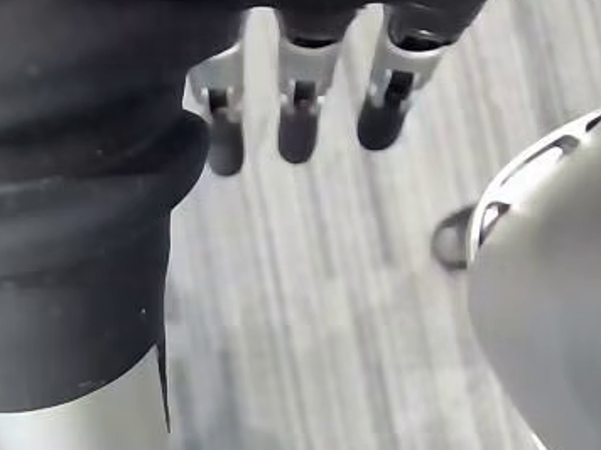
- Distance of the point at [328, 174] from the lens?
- 0.670m
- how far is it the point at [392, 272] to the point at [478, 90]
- 0.247m
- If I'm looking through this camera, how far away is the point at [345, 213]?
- 0.667m
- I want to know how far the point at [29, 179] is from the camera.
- 0.057m
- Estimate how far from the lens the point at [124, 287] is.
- 0.072m
